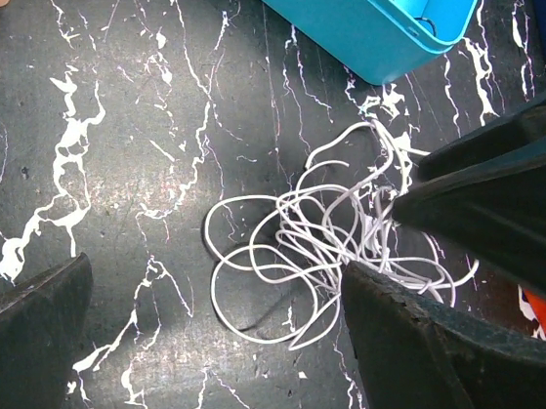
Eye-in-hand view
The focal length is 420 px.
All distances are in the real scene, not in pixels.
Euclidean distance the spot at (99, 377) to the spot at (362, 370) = 145 millimetres
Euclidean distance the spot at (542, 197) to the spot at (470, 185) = 24 millimetres
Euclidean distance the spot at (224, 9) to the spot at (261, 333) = 201 millimetres
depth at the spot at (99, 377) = 206 millimetres
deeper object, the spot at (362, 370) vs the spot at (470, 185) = the spot at (470, 185)
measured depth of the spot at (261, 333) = 251 millimetres
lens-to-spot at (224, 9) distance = 266 millimetres
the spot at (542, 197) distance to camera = 162 millimetres
